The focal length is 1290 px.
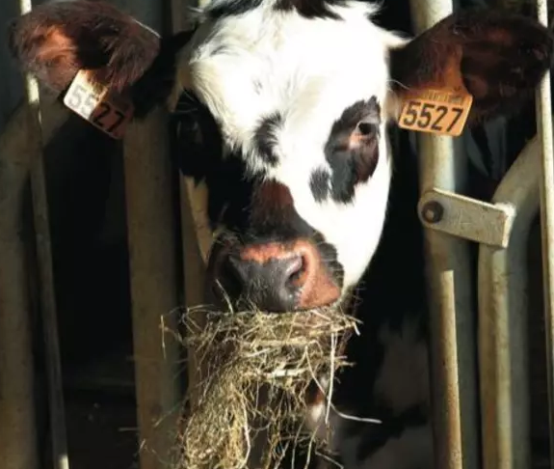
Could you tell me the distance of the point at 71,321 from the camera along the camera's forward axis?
10.9ft

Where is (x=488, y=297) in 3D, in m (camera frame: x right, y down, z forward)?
(0.34, 0.10, 2.10)

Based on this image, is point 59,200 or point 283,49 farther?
point 59,200

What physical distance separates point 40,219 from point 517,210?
0.82 metres

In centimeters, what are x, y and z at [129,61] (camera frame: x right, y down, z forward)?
(-27, -32, 236)

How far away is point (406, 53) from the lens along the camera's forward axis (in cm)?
232

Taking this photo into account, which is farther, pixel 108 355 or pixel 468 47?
pixel 108 355

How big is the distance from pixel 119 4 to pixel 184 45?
140 mm

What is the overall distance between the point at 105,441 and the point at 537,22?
180cm

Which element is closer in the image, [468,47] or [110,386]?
[468,47]

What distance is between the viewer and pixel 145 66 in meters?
2.38

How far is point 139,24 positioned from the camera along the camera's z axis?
7.63 ft

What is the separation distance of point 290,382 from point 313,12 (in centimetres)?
68

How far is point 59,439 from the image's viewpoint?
2.29m

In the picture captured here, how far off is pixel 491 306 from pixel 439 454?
0.27 metres

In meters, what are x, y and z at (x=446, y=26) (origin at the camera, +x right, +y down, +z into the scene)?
(0.28, -0.35, 2.17)

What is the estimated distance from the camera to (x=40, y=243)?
226 cm

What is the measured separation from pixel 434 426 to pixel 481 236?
35 centimetres

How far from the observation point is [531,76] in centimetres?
217

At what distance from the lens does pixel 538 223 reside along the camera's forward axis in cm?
293

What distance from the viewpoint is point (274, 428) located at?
7.64ft
